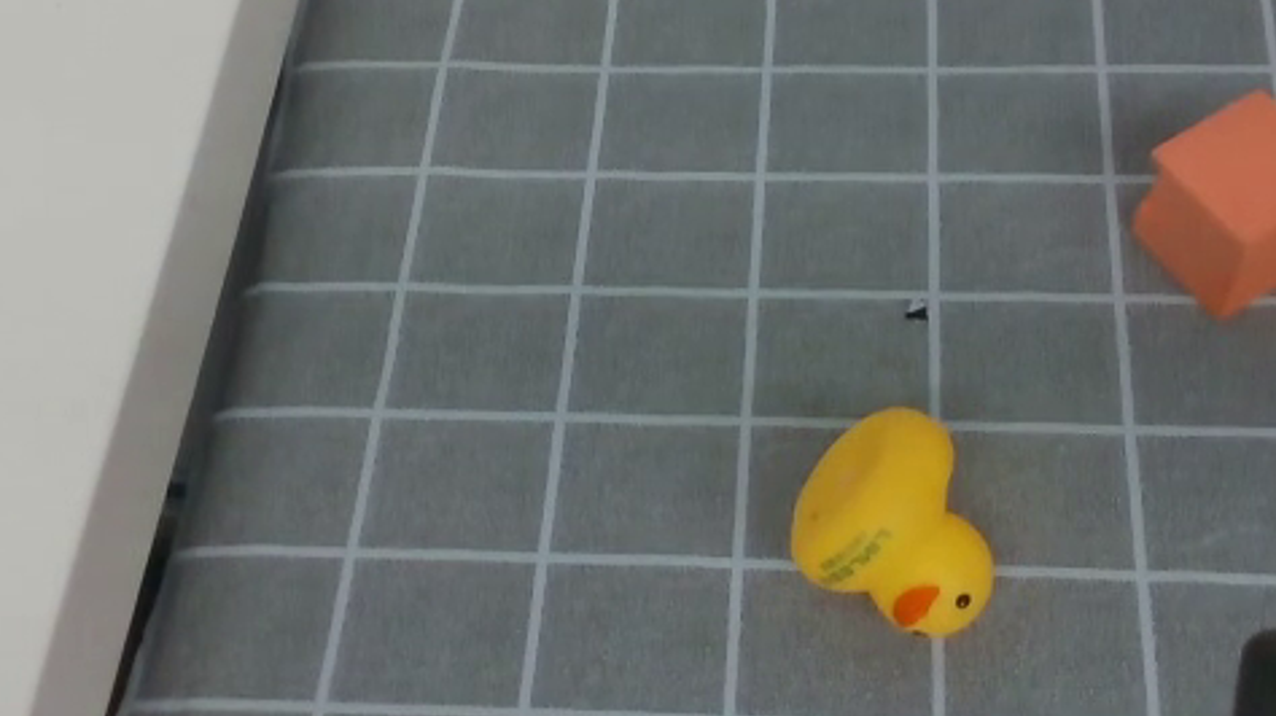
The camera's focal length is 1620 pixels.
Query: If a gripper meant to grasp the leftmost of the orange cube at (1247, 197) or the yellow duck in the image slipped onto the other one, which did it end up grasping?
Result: the orange cube
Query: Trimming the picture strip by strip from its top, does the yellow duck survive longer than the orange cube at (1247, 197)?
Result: yes
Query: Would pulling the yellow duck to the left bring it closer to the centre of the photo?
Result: yes
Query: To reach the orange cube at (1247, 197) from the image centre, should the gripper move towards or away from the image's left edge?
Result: away from
